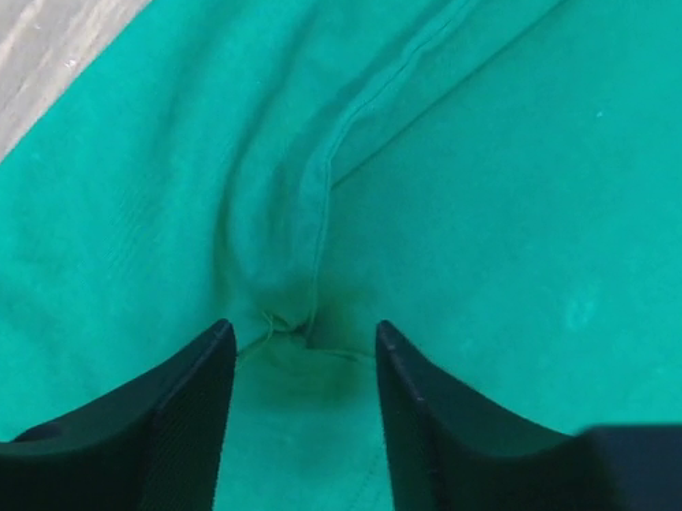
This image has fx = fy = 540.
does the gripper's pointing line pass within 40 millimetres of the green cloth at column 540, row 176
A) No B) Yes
A
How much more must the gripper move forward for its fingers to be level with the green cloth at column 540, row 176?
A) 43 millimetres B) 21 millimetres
A
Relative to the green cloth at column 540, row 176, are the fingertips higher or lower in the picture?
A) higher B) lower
B
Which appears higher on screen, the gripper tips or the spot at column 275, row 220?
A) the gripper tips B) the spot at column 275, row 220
B
